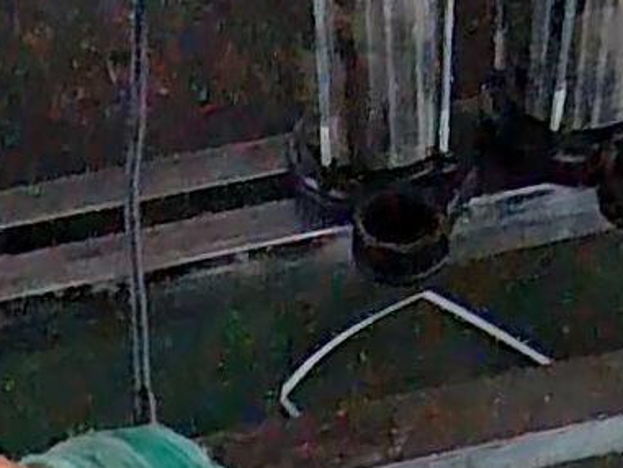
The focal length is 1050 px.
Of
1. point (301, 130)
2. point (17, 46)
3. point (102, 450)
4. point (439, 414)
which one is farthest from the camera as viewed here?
point (17, 46)

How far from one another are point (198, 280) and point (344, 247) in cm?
9.3

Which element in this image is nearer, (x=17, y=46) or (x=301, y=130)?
(x=301, y=130)

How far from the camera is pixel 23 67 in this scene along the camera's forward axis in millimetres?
899

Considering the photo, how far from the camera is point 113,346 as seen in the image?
0.662 m

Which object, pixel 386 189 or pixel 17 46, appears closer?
pixel 386 189

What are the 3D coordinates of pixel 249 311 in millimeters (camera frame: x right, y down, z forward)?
(-39, 48, 662)

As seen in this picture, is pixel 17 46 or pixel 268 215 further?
pixel 17 46

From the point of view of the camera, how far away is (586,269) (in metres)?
0.720

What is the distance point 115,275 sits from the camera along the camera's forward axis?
652 millimetres

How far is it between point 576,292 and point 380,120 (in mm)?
198

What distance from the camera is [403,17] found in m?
0.581

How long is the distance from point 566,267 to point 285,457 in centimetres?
26.6

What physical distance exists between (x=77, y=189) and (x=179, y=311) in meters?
0.122

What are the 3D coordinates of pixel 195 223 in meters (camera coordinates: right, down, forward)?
(-0.074, -0.007, 0.672)

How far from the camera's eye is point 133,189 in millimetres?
701

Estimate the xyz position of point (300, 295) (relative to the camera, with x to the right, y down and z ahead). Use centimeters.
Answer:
(-0.7, 3.8, 65.8)

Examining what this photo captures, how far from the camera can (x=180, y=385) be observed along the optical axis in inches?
26.59

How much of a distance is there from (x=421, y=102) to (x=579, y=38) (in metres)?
0.102

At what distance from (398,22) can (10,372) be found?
1.055 ft

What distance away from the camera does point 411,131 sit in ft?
2.163

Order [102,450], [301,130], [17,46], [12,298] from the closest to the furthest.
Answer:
1. [102,450]
2. [12,298]
3. [301,130]
4. [17,46]

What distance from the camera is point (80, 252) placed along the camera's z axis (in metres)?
0.663
